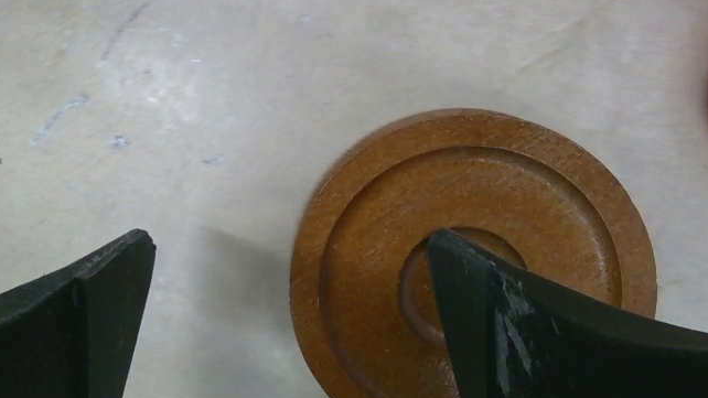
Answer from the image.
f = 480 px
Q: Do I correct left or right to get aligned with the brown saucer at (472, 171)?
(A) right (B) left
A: (A) right
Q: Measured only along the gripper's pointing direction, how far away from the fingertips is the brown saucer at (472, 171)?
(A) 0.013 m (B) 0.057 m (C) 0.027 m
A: (A) 0.013 m
